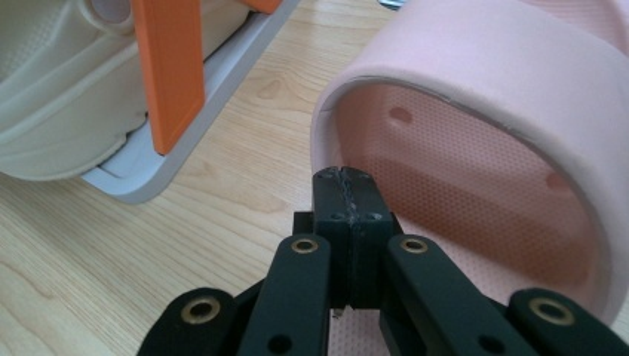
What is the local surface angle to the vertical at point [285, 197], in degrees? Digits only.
90
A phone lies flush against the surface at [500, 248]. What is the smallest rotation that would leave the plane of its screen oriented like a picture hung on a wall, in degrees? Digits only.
80
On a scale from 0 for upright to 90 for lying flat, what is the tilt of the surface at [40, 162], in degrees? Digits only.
8
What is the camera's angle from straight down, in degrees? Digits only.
27
